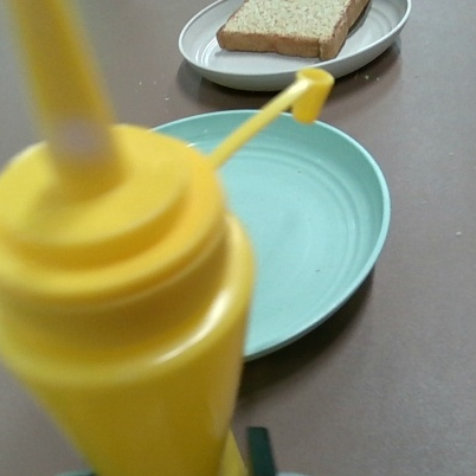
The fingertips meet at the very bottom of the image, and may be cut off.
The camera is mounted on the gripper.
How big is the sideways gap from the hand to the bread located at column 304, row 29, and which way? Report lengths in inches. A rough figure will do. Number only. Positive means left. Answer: -3
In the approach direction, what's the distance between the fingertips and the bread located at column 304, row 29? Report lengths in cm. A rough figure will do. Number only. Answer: 25
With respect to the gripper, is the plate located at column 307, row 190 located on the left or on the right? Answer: right
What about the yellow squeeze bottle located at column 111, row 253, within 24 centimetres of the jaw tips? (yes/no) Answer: yes
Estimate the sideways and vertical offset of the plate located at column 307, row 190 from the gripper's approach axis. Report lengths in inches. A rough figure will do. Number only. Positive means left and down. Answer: [-2, -4]
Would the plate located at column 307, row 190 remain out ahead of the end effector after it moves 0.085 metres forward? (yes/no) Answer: yes
